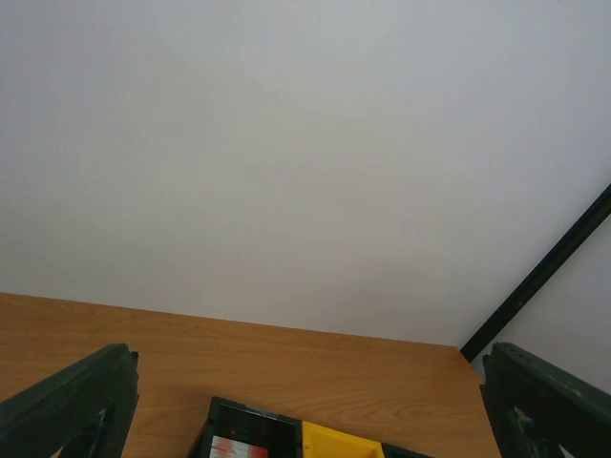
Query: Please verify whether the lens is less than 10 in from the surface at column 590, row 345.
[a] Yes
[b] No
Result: b
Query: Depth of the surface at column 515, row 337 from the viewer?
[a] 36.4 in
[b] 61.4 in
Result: a
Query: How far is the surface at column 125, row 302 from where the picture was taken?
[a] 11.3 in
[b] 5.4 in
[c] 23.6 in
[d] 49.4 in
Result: c
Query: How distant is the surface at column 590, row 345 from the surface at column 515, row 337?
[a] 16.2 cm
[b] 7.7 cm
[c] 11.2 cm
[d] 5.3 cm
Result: a
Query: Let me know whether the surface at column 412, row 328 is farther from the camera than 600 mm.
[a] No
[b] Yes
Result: b
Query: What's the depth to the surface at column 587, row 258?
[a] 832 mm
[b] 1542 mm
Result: a
